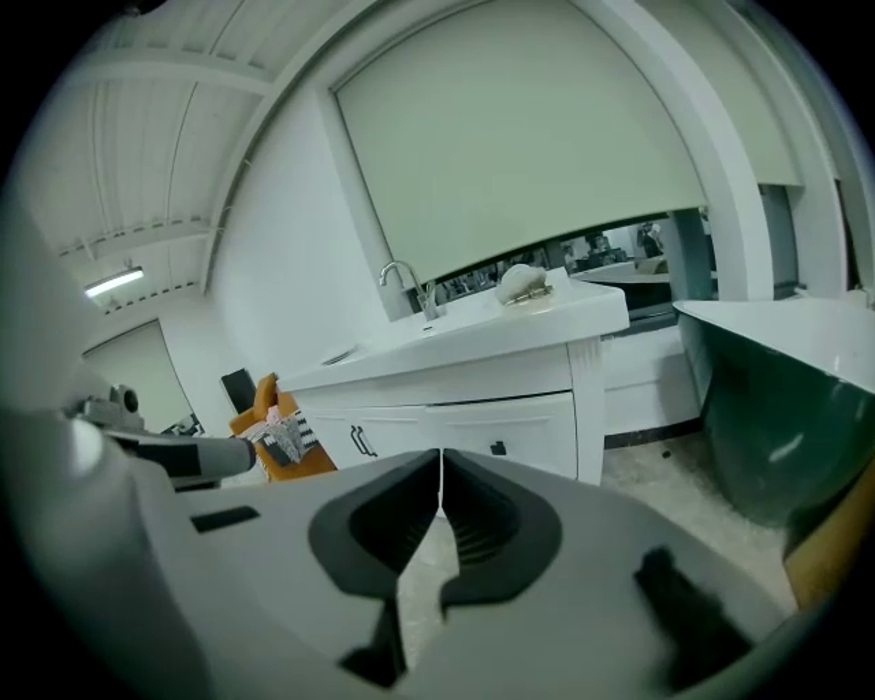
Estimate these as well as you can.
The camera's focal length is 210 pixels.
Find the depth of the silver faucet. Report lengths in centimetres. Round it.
Looks like 80 cm.
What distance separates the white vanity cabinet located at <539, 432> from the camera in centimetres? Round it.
The camera is 35 cm from the white vanity cabinet located at <539, 432>.
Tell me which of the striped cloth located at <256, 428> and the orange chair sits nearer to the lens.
That would be the orange chair.
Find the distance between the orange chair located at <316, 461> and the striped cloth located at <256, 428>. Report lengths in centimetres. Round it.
127 cm
